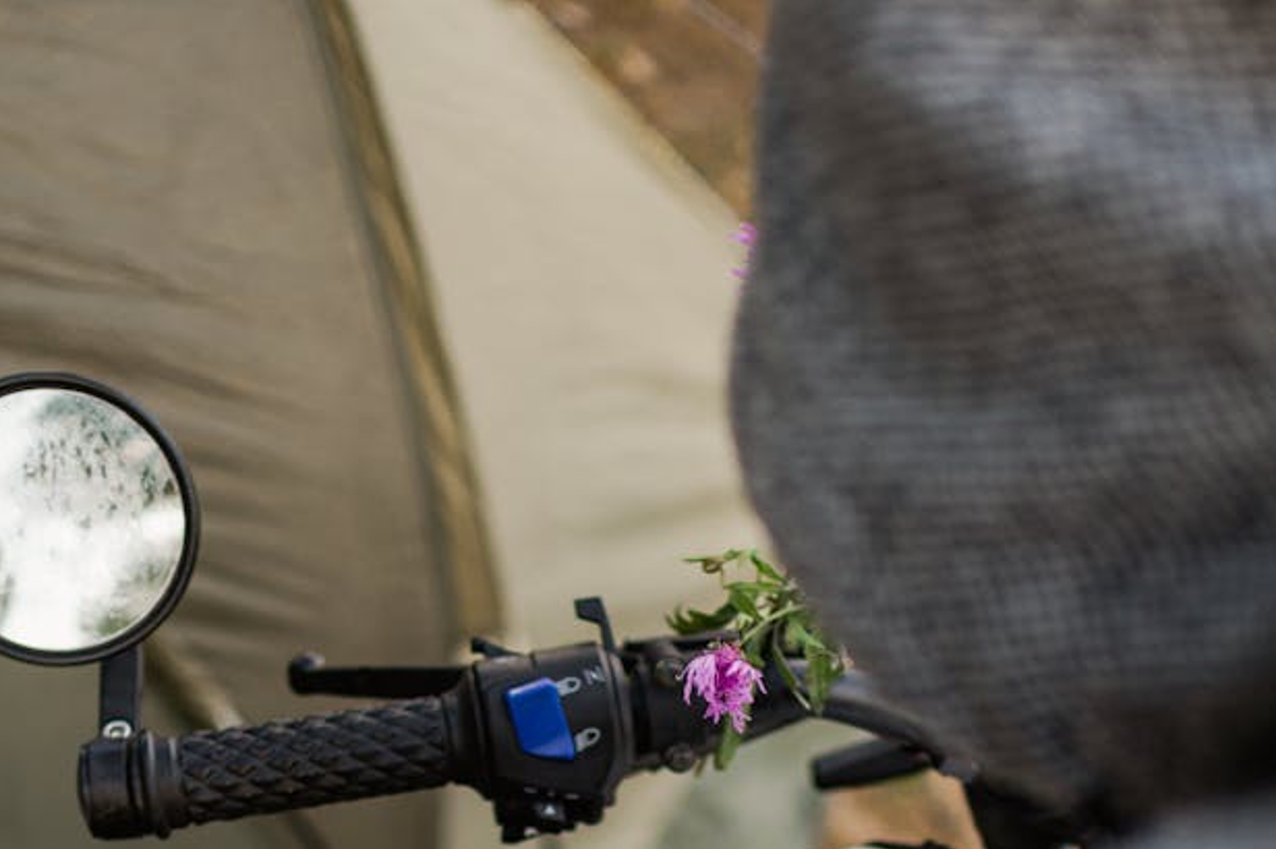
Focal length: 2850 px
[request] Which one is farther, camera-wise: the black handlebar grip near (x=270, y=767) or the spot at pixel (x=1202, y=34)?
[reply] I think the black handlebar grip near (x=270, y=767).
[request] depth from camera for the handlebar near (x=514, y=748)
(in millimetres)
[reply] 960 millimetres.
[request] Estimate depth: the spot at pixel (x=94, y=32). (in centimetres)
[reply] It's 138.2 centimetres away.
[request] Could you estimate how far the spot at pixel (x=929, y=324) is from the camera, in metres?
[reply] 0.581 metres or so.
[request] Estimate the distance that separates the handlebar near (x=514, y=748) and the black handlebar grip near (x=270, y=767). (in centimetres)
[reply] It comes to 8.3 centimetres.
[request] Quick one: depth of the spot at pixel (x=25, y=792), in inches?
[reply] Maybe 54.9 inches.
